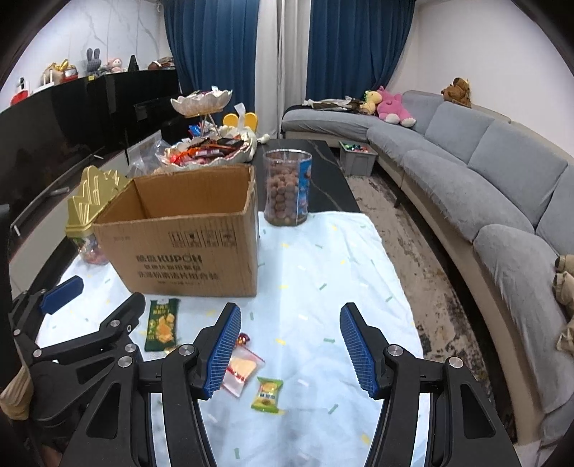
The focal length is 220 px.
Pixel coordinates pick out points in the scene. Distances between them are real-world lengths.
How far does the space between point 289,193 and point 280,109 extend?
2.334 m

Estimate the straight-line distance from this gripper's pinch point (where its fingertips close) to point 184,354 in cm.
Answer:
7.1

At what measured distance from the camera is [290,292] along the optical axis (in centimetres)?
33.3

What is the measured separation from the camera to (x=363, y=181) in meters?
1.592

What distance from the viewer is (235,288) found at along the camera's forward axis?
0.307 metres

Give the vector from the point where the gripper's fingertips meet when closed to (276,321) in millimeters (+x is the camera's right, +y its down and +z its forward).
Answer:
(-20, 67, 166)

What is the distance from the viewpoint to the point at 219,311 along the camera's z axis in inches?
11.95

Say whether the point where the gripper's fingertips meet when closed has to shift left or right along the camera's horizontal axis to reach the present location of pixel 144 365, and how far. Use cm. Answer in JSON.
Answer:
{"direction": "left", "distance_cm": 6.1}

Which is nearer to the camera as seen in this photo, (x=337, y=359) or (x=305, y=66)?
(x=337, y=359)

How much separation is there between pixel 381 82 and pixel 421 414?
2977 millimetres

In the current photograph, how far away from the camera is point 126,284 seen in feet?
0.963

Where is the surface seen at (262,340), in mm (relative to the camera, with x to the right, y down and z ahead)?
(-37, 122, 273)

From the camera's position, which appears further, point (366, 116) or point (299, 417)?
point (366, 116)

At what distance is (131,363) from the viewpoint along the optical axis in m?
0.061

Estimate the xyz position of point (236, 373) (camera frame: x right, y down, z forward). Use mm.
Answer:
(-64, 150, 228)

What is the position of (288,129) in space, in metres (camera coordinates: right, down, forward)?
(-0.012, -1.027, 1.747)

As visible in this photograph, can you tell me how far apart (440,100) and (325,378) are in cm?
238.7

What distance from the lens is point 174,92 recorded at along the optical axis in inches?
77.93

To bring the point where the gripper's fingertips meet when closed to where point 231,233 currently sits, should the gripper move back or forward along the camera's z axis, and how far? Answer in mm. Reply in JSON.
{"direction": "forward", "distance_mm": 109}

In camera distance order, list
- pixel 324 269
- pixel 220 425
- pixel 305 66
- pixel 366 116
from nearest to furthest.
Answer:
pixel 220 425 < pixel 324 269 < pixel 366 116 < pixel 305 66

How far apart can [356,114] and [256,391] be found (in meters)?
2.230

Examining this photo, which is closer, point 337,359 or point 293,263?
point 337,359

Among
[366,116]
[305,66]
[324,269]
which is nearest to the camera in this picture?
[324,269]

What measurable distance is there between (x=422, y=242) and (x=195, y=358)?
4.095 feet

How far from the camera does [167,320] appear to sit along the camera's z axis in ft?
0.894

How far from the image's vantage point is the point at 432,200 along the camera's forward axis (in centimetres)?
84.7

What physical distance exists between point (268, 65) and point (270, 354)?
270.1 centimetres
